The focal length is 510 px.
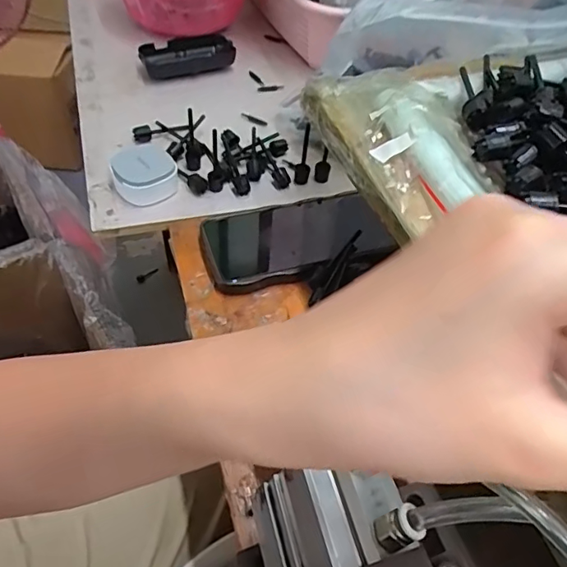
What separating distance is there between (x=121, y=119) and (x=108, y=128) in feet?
0.053

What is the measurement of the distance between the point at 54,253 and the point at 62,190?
0.332 m

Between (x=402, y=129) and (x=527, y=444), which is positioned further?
(x=402, y=129)

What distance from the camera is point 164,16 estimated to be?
63.6cm

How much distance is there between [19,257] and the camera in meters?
0.743

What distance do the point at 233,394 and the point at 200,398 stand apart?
1.4cm

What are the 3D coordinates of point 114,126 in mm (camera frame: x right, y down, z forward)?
(-171, -159, 518)

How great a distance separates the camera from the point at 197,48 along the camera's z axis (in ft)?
1.988

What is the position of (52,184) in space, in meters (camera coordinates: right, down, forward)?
(-0.468, -0.200, 1.033)

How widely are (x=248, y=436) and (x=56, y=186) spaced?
1.033m

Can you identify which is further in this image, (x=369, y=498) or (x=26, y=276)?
(x=26, y=276)

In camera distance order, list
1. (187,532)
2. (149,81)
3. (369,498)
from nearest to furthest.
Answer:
(369,498) < (187,532) < (149,81)

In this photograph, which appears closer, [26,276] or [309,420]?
[309,420]

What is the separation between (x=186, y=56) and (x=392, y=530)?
56.4cm

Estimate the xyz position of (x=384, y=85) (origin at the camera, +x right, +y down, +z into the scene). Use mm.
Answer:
(67, -131, 339)

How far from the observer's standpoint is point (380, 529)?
0.686 feet

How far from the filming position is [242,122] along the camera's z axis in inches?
21.87

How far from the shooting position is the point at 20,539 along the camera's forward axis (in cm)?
38.9

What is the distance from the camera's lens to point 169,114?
0.536 m

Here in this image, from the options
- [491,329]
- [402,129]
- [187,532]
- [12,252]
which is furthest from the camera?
[12,252]

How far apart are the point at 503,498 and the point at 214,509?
329 mm

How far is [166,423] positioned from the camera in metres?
0.157

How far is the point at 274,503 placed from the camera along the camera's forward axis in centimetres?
24.2
